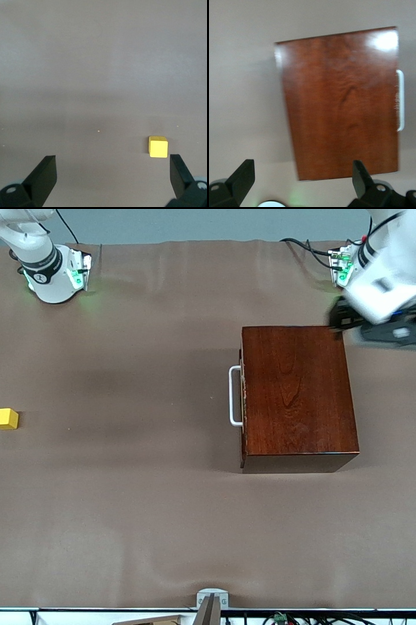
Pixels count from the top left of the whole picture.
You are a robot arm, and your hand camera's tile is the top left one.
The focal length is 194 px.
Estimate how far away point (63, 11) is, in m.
0.60
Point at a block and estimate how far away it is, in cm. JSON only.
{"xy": [158, 146], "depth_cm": 55.7}
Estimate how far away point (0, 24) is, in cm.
60.7
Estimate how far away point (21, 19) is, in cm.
60.4
